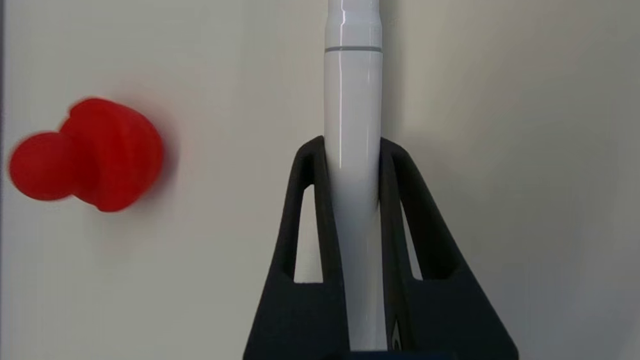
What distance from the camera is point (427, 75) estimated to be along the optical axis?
0.14 metres

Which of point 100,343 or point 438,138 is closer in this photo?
point 438,138

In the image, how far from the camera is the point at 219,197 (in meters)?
0.18

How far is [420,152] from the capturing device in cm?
14.6

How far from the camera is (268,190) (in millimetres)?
171

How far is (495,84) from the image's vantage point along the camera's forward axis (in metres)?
0.13

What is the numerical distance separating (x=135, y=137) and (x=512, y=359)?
0.15 metres

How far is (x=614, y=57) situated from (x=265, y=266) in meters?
0.15

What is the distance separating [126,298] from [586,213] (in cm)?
20.9

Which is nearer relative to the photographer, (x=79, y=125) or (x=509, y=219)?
(x=509, y=219)

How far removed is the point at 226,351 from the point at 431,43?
0.16 meters

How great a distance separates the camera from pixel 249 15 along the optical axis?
0.16 meters

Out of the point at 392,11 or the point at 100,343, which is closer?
the point at 392,11

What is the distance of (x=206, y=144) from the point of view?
6.99 inches

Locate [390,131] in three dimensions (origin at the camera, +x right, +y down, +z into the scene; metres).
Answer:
(0.025, -0.018, 0.148)

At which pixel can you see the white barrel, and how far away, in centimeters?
(353, 128), 11.7 centimeters

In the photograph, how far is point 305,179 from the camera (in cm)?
11.8

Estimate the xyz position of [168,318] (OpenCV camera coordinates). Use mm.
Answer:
(-75, 69, 206)
